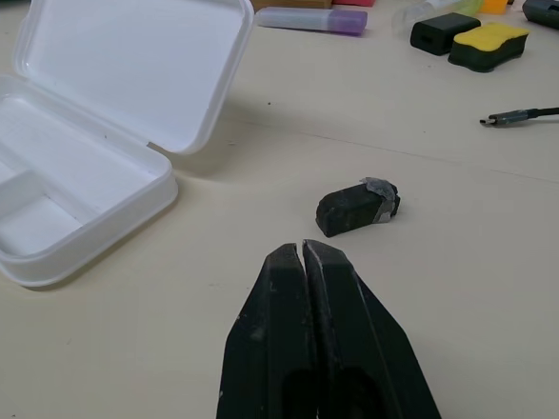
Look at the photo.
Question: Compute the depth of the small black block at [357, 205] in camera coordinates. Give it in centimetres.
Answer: About 18.6 centimetres from the camera.

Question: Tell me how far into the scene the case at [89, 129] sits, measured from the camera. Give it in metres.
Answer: Estimated at 0.238 metres.

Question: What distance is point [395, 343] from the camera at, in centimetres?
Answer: 6.5 centimetres.

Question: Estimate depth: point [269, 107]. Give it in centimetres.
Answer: Roughly 27.5 centimetres from the viewpoint.

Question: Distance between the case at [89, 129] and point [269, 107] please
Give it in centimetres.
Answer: It's about 12.3 centimetres.

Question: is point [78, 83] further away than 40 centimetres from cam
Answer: No.

